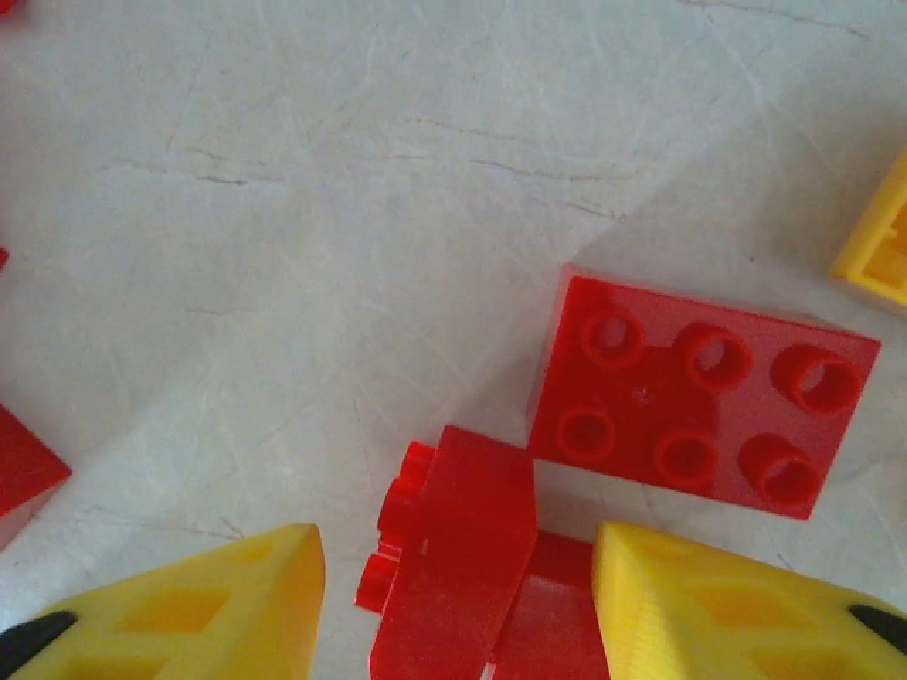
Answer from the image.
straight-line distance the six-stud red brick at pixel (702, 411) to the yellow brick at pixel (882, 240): 3.4 cm.
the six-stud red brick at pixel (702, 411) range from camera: 8.8 cm.
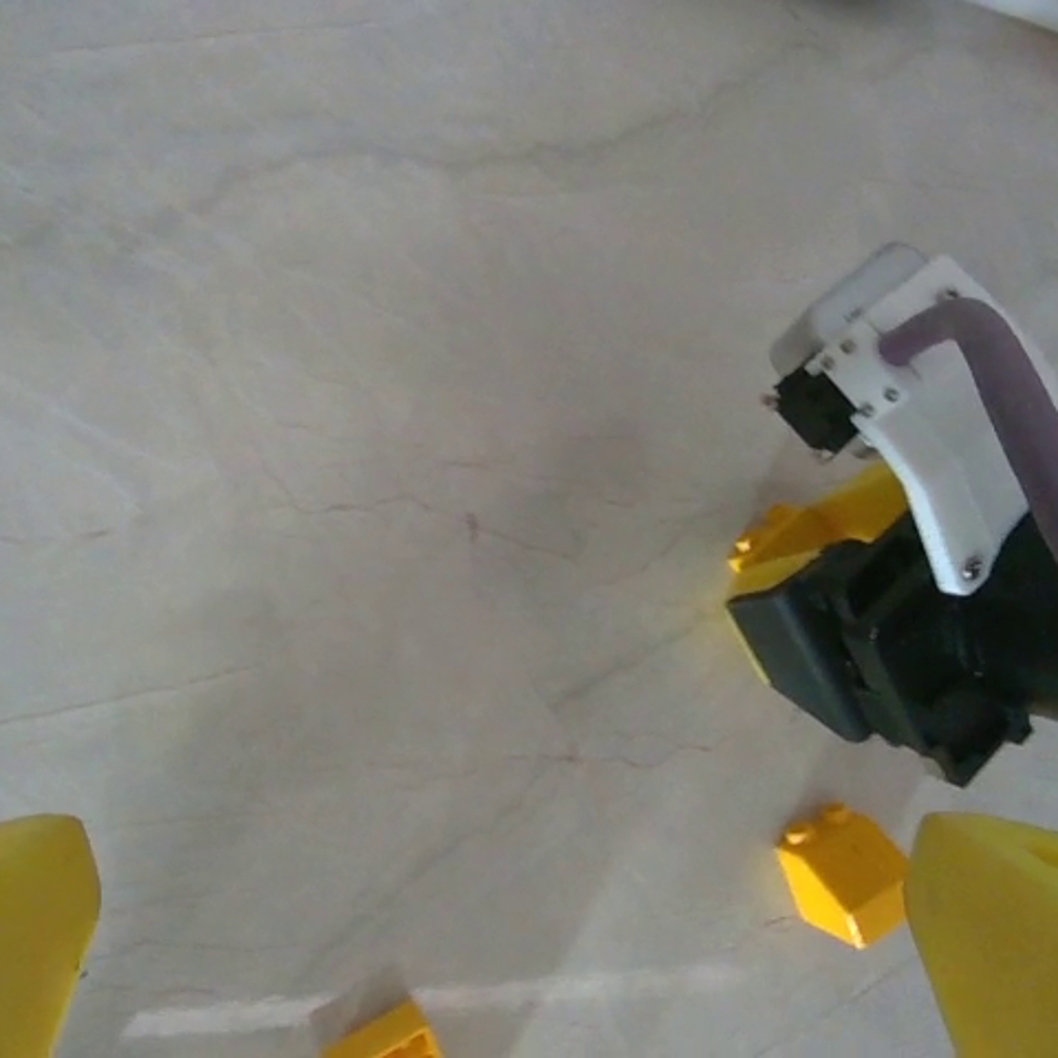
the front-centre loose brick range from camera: 28.8 cm.
